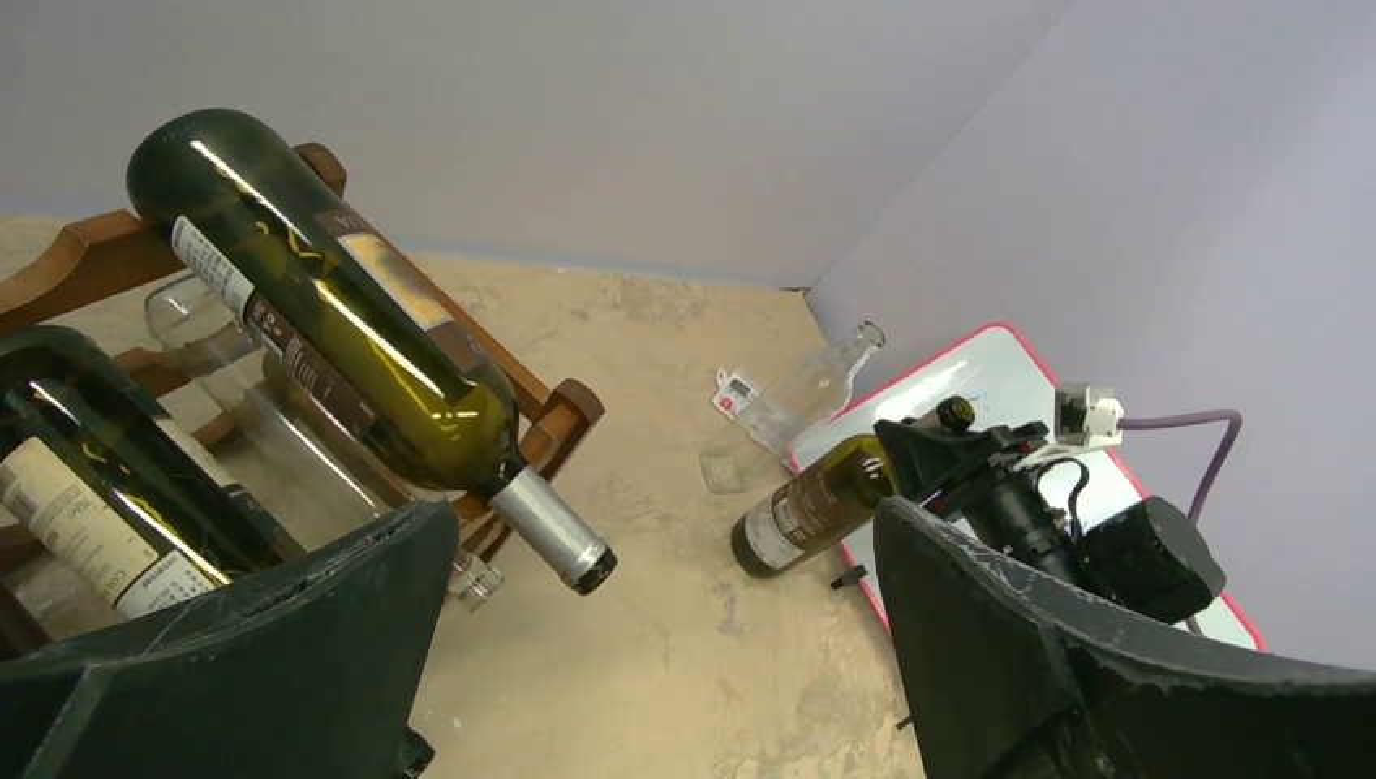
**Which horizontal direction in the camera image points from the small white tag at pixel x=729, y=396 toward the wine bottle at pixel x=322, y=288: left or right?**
left

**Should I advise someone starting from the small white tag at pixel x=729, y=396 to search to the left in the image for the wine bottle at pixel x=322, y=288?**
yes

